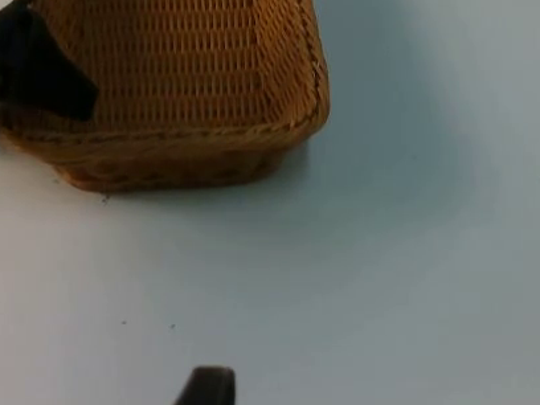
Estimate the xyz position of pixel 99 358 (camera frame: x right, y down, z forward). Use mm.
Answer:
(-92, 84, 435)

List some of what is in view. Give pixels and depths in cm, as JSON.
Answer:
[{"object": "basket", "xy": [171, 29], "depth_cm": 61.8}]

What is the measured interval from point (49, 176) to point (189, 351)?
163mm

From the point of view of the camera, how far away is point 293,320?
1.485 feet

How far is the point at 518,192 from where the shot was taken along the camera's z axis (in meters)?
0.520

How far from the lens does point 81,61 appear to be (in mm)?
590

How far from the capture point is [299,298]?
1.518 feet

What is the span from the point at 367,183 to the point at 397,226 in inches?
1.57

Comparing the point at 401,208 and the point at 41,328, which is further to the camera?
the point at 401,208

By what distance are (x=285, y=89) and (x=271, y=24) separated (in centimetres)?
7.3

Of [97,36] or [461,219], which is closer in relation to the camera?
[461,219]

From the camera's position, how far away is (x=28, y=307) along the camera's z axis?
0.455m

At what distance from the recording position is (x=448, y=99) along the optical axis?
22.79 inches

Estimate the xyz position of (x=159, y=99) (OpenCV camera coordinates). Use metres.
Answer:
(-0.077, -0.072, 0.566)

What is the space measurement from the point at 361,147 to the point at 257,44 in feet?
0.407

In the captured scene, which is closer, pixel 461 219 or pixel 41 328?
pixel 41 328

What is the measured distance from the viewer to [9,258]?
0.478 m

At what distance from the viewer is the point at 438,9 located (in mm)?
649
